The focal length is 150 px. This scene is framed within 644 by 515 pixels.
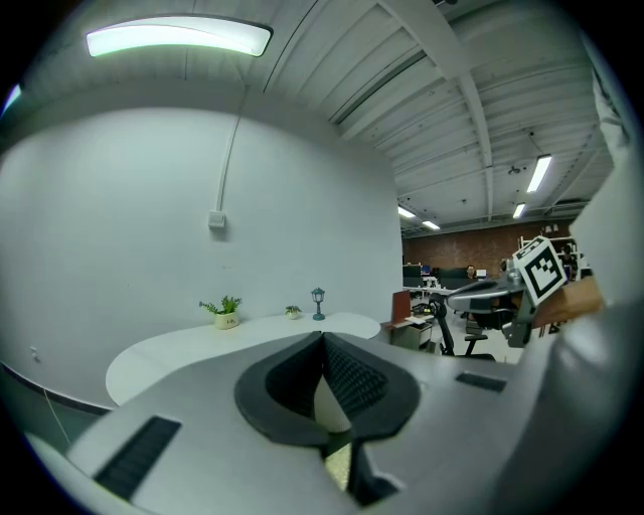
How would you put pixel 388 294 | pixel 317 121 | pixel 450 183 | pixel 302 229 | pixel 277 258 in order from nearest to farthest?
pixel 277 258 → pixel 302 229 → pixel 317 121 → pixel 388 294 → pixel 450 183

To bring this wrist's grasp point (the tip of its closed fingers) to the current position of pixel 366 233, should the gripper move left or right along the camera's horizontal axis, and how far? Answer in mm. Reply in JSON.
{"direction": "right", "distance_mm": 437}

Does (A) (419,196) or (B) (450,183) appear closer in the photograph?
(B) (450,183)

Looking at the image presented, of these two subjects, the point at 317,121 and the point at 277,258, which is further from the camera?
the point at 317,121

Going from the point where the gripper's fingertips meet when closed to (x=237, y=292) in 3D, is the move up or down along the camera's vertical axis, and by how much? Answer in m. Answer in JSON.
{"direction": "down", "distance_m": 0.149}

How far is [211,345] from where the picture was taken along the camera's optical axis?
0.502 m

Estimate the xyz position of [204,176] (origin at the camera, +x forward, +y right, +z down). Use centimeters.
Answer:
(71.4, -70.9, -49.1)

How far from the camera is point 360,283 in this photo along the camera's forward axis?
54.88 inches

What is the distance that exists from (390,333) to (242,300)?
5.665 feet

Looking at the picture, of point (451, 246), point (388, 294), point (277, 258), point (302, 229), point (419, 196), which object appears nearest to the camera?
point (277, 258)

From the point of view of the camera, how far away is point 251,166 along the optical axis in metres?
0.878

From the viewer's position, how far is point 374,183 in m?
1.637

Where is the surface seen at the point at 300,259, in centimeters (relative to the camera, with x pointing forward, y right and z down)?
(105.8, -15.5, 0.8)

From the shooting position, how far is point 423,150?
1.648m

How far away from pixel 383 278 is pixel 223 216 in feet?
5.199

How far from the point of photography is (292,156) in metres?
1.053

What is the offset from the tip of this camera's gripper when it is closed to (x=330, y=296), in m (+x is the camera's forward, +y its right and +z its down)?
(1.079, 0.057, 0.254)

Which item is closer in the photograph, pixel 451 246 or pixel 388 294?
pixel 388 294

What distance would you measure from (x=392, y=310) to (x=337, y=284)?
0.994m

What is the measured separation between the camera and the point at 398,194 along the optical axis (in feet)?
9.787

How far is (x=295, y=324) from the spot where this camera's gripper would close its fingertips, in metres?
0.779

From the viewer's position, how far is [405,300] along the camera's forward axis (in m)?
1.853

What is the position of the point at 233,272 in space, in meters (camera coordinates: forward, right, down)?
(0.811, -0.516, 0.083)

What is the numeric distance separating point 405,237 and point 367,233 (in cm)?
458.2

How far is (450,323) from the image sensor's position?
2.647 m

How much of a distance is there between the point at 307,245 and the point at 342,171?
0.852 m

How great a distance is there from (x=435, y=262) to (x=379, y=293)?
4.650m
